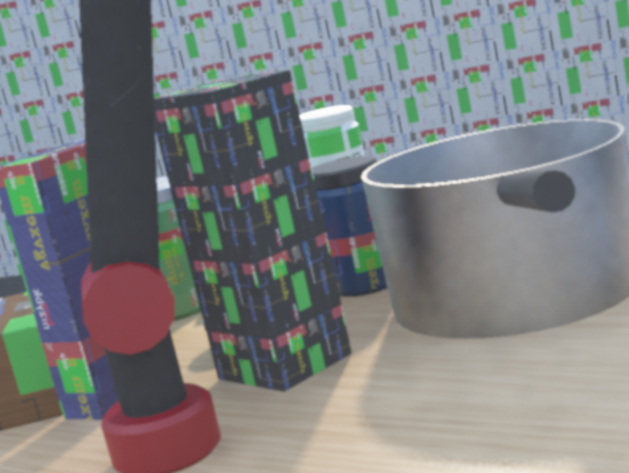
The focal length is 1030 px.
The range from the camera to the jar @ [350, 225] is 87.4cm.
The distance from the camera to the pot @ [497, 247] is 70.7cm.
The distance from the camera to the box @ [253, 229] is 69.0cm.
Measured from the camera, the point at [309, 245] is 72.5cm away.
